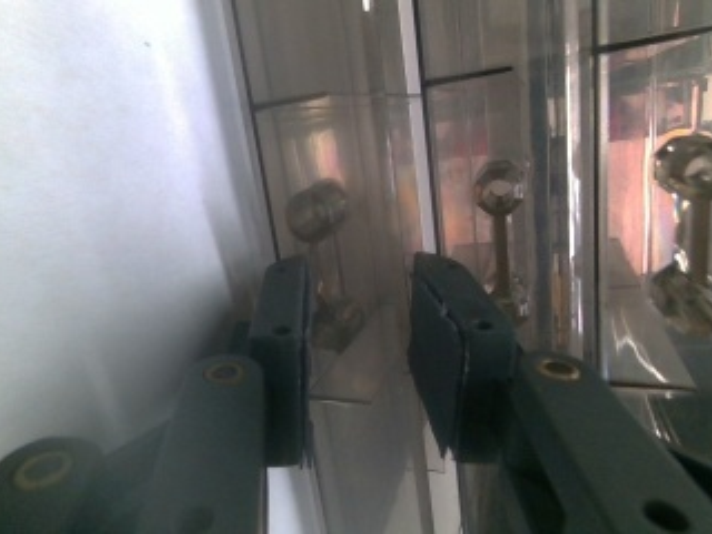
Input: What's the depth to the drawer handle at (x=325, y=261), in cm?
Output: approximately 10.6 centimetres
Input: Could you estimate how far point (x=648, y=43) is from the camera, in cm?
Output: approximately 9.2 centimetres
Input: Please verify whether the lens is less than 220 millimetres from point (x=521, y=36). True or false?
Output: true
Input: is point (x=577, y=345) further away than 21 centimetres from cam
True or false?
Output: false
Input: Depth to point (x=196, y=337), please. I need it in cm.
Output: approximately 9.1 centimetres
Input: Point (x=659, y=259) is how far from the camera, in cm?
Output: approximately 10.0 centimetres
